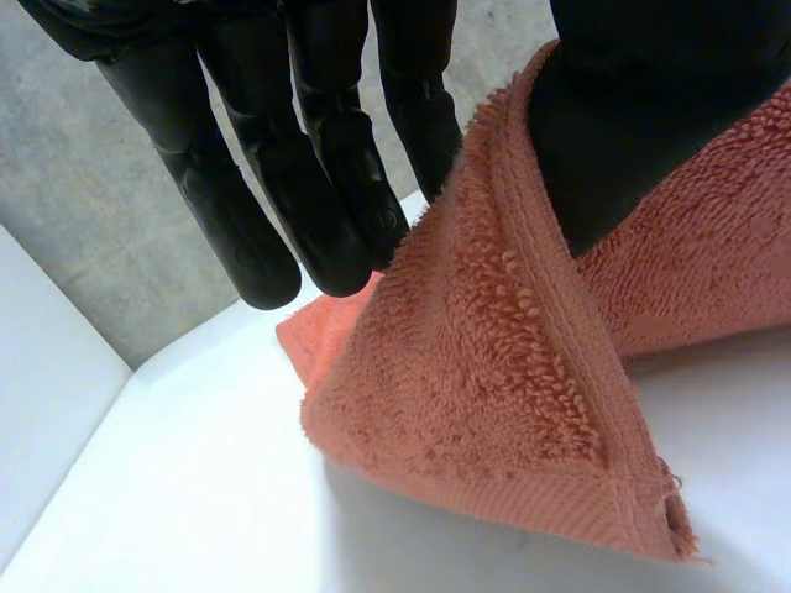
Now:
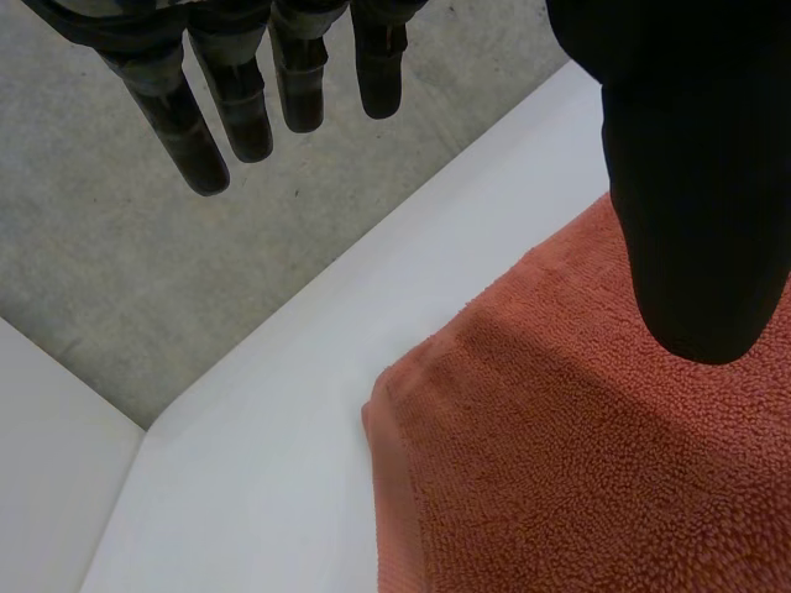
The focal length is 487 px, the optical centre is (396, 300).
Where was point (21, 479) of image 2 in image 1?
[12, 389]
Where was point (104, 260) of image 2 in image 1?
[121, 199]
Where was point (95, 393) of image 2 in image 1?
[91, 326]
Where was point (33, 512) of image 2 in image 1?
[19, 420]
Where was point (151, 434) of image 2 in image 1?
[138, 374]
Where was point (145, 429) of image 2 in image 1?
[133, 369]
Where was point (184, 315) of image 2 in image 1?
[188, 266]
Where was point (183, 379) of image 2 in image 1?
[177, 328]
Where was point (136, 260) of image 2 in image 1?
[151, 204]
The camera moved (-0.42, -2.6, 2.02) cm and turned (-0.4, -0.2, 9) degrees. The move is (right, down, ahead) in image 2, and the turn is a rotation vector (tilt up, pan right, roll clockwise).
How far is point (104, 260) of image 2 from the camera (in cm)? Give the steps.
In image 1: (121, 199)
Lens distortion: small
With the camera's turn undone = (121, 199) rotated by (0.4, 0.2, -9) degrees = (110, 240)
Shift in y = 240 - 260 = -20 px
Pixels from centre = 240 - 300 = -60 px
Depth = (focal length * move down - pixels from centre * move ahead) / shift = (487 * (-2.6) - (-60) * 2.02) / (-20) = (-1266.2 - (-121.2)) / (-20) = -1145 / (-20) = 57.2 cm
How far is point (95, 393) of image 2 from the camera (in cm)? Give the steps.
In image 1: (91, 326)
Lens distortion: small
With the camera's turn undone = (91, 326) rotated by (0.4, 0.2, -9) degrees = (101, 370)
Shift in y = 370 - 393 = -23 px
Pixels from centre = 370 - 300 = 70 px
Depth = (focal length * move down - pixels from centre * move ahead) / shift = (487 * (-2.6) - 70 * 2.02) / (-23) = (-1266.2 - 141.4) / (-23) = -1407.6 / (-23) = 61.2 cm
